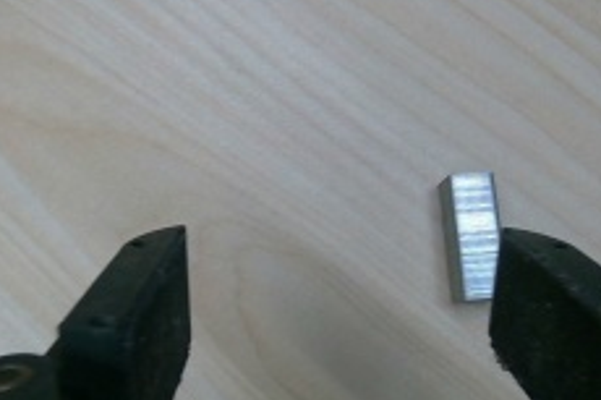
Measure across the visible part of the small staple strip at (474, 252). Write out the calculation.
Real size ≈ 3.5 cm
Edges: (465, 173), (480, 302)
Apparent size = √((480 − 465)² + (302 − 173)²) = 130 px
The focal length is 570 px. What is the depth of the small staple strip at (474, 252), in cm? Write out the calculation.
Distance from the camera = focal length × real size ÷ apparent size = 570 × 3.5 ÷ 130 = 15.3 cm
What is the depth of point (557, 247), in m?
0.091
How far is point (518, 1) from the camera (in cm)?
17.5
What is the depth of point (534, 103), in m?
0.169
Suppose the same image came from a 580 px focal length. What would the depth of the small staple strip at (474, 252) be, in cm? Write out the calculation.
Distance from the camera = focal length × real size ÷ apparent size = 580 × 3.5 ÷ 130 = 15.6 cm
